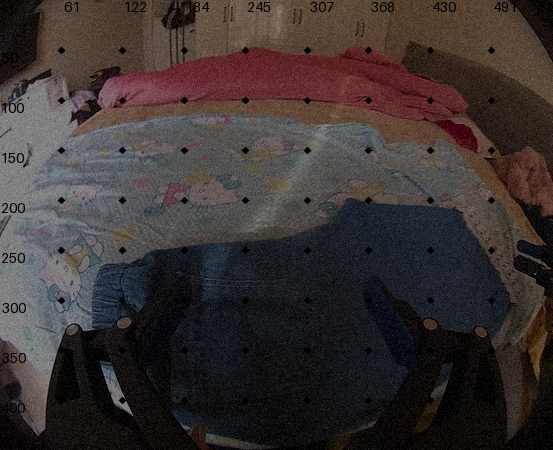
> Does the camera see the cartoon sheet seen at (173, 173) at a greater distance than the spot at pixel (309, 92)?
No
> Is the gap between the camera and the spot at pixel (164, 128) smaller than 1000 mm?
Yes
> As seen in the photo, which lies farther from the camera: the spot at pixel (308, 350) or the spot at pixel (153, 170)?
The spot at pixel (153, 170) is further away.
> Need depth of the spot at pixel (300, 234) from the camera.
Roughly 228 mm.
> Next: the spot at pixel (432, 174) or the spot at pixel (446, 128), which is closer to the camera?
Looks like the spot at pixel (432, 174).
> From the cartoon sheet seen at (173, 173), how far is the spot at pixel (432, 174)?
523 mm
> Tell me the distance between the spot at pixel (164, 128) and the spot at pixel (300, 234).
Somewhere around 424 mm.
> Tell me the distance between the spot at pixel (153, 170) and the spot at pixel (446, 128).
approx 1289 mm
